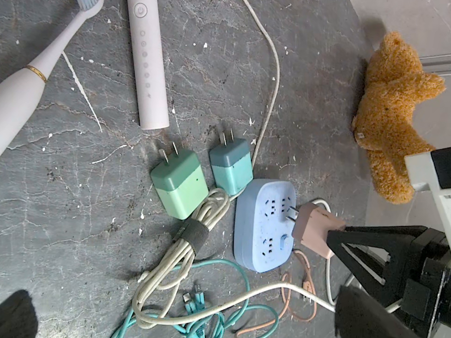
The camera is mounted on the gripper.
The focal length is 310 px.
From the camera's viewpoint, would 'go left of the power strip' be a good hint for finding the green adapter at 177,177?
yes
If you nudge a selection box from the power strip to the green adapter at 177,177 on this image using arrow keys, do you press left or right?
left
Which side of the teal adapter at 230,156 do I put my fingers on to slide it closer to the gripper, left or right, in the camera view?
right
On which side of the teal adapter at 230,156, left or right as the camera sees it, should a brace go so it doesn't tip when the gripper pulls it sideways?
left
